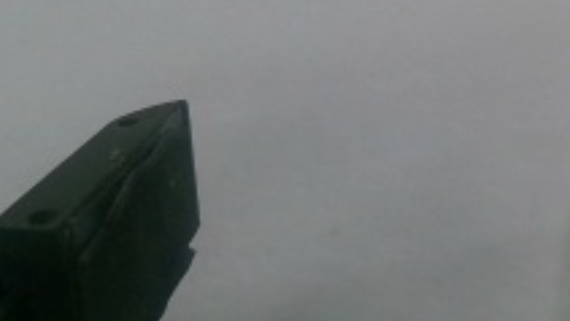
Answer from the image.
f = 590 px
Q: Give the range difference of point 287,1 relative to point 471,319.
A: Approx. 5.3 centimeters
Q: i need the depth for point 225,257
A: Approx. 13.2 centimeters
Q: How far back from the lens is point 71,195?
A: Approx. 7.4 centimeters
Q: So how far away from us is point 260,14 in this picture?
A: Approx. 17.1 centimeters
Q: Point 287,1 to point 71,195, how far?
A: Approx. 11.4 centimeters
